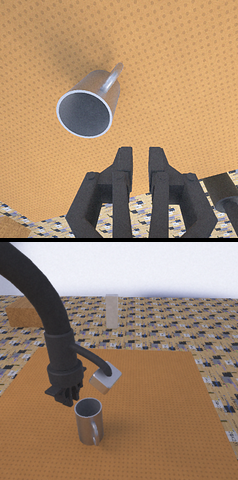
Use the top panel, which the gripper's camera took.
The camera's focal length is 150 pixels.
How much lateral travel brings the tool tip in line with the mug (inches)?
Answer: Left by 3.7 inches
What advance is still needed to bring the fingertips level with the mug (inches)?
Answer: 6.2 inches
